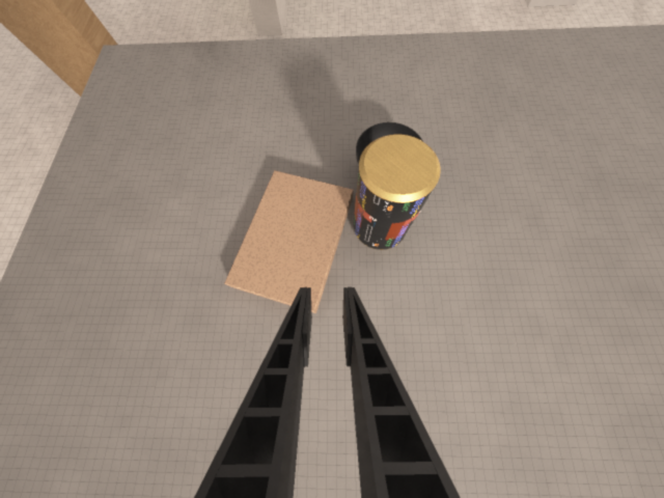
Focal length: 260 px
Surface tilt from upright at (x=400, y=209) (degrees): 0
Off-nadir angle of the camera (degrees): 19
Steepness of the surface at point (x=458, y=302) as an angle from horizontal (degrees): 0
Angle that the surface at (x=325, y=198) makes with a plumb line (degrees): 90
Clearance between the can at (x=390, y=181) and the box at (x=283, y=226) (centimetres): 1.0
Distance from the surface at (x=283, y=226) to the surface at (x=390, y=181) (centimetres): 14.8
